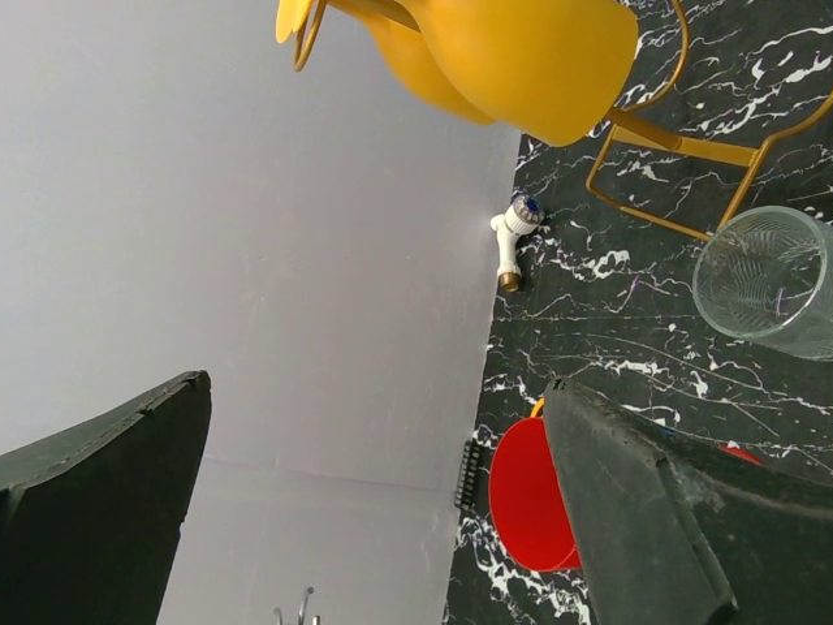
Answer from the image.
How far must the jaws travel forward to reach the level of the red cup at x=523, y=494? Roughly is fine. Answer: 58 mm
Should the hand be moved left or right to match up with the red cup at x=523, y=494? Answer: right
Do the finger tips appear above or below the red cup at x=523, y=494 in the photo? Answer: above
